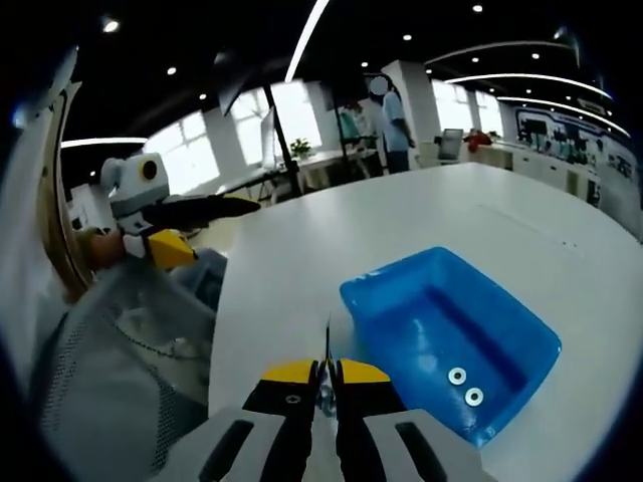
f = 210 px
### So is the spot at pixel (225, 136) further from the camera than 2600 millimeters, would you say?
Yes

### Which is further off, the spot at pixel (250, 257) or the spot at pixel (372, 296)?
The spot at pixel (250, 257).

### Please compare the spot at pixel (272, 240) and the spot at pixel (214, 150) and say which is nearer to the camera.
The spot at pixel (272, 240) is in front.

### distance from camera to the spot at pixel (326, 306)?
It's roughly 245 millimeters from the lens.

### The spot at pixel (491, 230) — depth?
Somewhere near 295 millimeters.

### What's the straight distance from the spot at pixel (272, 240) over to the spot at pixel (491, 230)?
It's about 441 millimeters.

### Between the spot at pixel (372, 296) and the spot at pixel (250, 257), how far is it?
Straight line: 281 millimeters.

